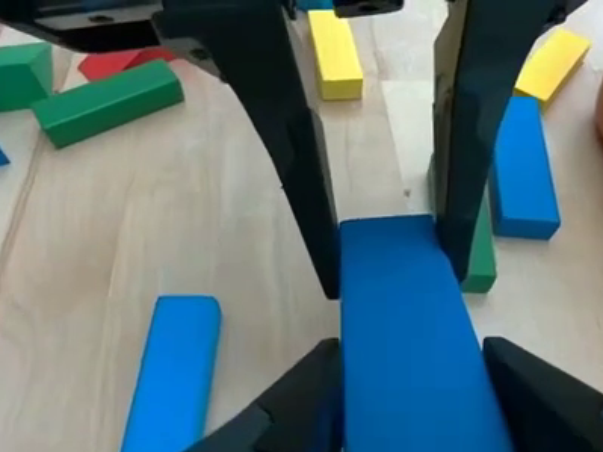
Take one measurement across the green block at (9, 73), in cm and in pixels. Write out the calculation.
True size ≈ 3.4 cm
Endpoints: (7, 46), (13, 109)
Size in the image = √((13 − 7)² + (109 − 46)²) = 63 px
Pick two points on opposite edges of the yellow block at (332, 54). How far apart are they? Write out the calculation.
True size ≈ 2.5 cm
Endpoints: (316, 57), (356, 51)
Size in the image = √((356 − 316)² + (57 − 51)²) = 40 px
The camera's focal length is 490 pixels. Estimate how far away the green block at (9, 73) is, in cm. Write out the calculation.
Depth = focal length × true size / size in the image = 490 × 3.4 / 63 = 26.4 cm
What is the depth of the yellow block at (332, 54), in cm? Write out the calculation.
Depth = focal length × true size / size in the image = 490 × 2.5 / 40 = 30.6 cm
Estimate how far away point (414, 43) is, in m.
0.325
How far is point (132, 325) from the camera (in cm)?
20.7
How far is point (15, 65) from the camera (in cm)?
25.4
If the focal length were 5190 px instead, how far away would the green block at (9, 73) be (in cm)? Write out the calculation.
Depth = focal length × true size / size in the image = 5190 × 3.4 / 63 = 280.1 cm
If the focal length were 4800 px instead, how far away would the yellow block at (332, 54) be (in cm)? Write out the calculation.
Depth = focal length × true size / size in the image = 4800 × 2.5 / 40 = 300.0 cm
